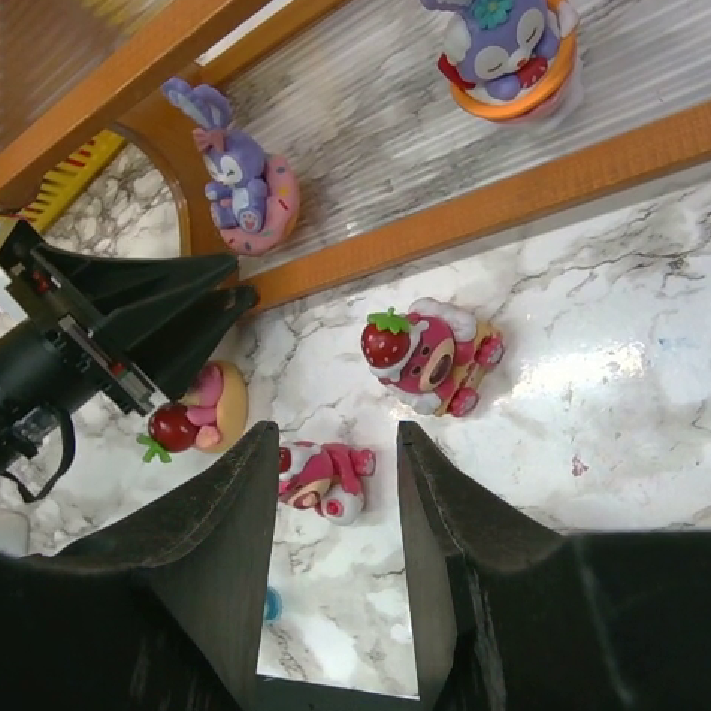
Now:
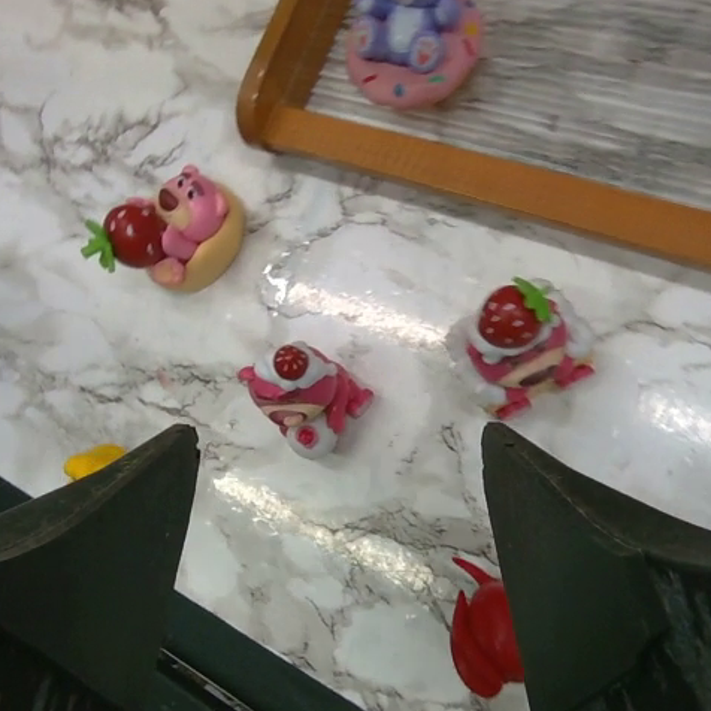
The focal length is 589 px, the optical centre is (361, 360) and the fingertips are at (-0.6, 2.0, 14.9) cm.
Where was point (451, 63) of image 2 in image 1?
[273, 217]
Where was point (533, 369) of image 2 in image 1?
[432, 367]
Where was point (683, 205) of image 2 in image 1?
[492, 184]
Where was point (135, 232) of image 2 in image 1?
[167, 424]
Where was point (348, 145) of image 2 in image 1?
[272, 288]
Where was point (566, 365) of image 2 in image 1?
[466, 348]
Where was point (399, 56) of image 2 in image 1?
[240, 224]
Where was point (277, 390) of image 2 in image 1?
[282, 484]
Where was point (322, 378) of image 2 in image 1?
[310, 458]
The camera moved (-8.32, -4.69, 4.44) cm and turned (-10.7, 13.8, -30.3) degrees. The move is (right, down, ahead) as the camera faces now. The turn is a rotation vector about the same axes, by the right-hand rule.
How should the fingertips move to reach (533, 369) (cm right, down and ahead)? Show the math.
In image 1: (432, 367)
Lens distortion: small
Corrected for the turn = (432, 367) rotated by (10.7, -13.8, 30.3) degrees = (311, 259)
Parallax in x = 311 - 533 = -222 px
Pixels from centre = 311 - 361 = -50 px
Depth = (focal length * move right - pixels from centre * move ahead) / parallax = (589 * (-8.32) - (-50) * 4.44) / (-222) = (-4900.48 - (-222)) / (-222) = -4678.48 / (-222) = 21.1 cm
Right of the camera = (x - centre x) * depth / focal length = (533 - 361) * 21.1 / 589 = 6.2 cm
Down from the camera = (y - centre y) * depth / focal length = (369 - 360) * 21.1 / 589 = 0.3 cm
Offset = (right, down, depth) - fingertips = (6.2, 0.3, 21.1) - (-0.6, 2.0, 14.9) = (6.8, -1.7, 6.2) cm
Between the fingers? no
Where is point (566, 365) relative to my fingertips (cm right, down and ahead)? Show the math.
In image 1: (466, 348)
Lens distortion: small
Corrected for the turn = (466, 348) rotated by (10.7, -13.8, 30.3) degrees = (350, 260)
Parallax in x = 350 - 566 = -216 px
Pixels from centre = 350 - 361 = -11 px
Depth = (focal length * move right - pixels from centre * move ahead) / parallax = (589 * (-8.32) - (-11) * 4.44) / (-216) = (-4900.48 - (-48.84)) / (-216) = -4851.64 / (-216) = 22.5 cm
Right of the camera = (x - centre x) * depth / focal length = (566 - 361) * 22.5 / 589 = 7.8 cm
Down from the camera = (y - centre y) * depth / focal length = (365 - 360) * 22.5 / 589 = 0.2 cm
Offset = (right, down, depth) - fingertips = (7.8, 0.2, 22.5) - (-0.6, 2.0, 14.9) = (8.4, -1.8, 7.6) cm
Between the fingers? no
